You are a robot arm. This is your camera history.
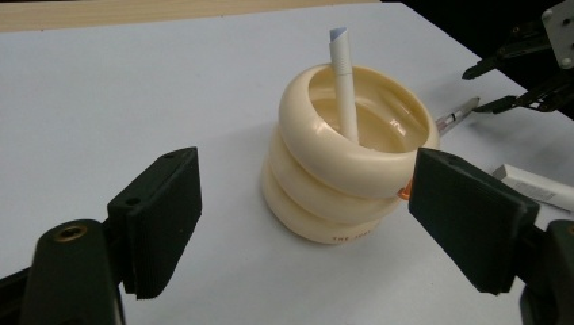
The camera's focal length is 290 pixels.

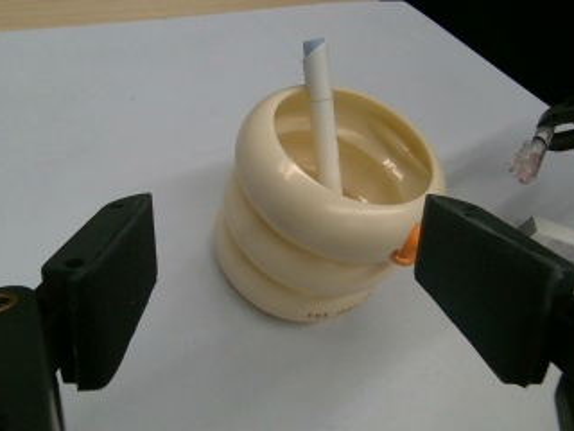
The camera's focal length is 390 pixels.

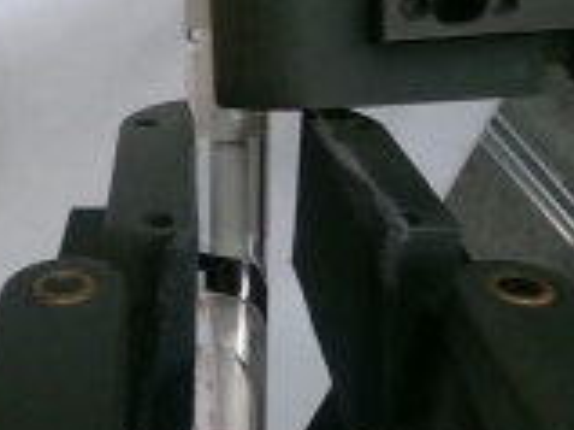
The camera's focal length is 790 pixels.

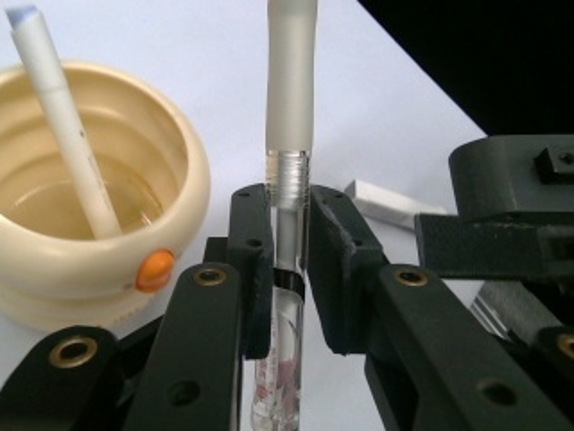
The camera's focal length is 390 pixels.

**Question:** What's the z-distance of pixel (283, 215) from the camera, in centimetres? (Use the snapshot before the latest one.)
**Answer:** Approximately 27.6 cm

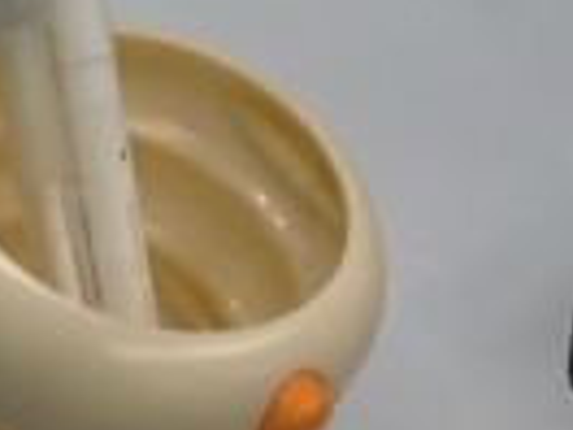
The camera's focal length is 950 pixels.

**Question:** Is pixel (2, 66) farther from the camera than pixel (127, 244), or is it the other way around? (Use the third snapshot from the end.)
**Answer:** Pixel (2, 66)

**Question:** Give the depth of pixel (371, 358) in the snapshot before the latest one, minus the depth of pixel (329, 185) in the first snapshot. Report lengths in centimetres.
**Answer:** -8.2 cm

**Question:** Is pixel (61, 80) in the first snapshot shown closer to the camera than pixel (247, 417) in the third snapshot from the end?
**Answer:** No

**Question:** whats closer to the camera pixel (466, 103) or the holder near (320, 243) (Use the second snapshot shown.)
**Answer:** The holder near (320, 243)

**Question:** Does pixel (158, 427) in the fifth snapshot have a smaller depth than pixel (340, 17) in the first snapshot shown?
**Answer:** Yes

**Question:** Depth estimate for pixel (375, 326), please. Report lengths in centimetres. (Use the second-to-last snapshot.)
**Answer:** Approximately 8.1 cm

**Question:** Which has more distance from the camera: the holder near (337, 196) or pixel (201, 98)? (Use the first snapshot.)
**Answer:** Pixel (201, 98)

